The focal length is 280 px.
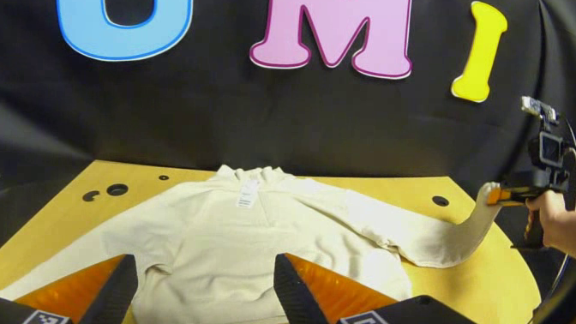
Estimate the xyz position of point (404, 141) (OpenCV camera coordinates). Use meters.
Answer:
(0.301, -0.052, 0.659)

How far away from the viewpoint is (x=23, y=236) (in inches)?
12.91

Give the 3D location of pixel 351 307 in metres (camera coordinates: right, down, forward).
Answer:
(0.032, 0.071, 0.103)

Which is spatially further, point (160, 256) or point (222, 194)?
point (222, 194)

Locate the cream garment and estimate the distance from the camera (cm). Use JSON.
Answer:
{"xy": [243, 252], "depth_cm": 45.7}

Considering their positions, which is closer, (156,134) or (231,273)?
(231,273)

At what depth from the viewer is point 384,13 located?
0.440 meters

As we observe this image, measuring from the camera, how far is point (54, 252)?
33.2 cm

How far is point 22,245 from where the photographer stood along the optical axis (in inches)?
12.12

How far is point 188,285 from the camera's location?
35.5 centimetres

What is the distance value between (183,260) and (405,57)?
604 millimetres

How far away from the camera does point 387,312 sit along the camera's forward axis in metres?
0.088

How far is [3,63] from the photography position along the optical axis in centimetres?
34.7

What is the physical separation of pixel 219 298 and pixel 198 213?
233mm

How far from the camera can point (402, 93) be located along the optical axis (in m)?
0.567

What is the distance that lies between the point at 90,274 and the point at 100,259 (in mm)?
352

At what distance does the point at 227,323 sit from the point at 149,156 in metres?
0.506
